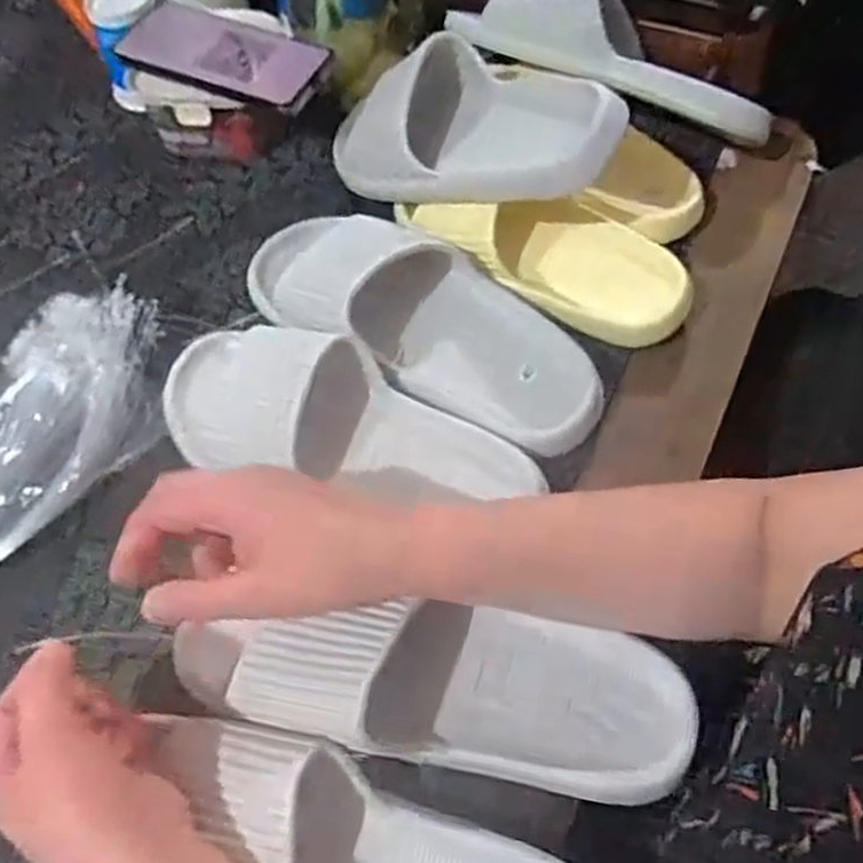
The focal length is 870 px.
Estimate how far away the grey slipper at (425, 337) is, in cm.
57.1
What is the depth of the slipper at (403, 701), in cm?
44.9
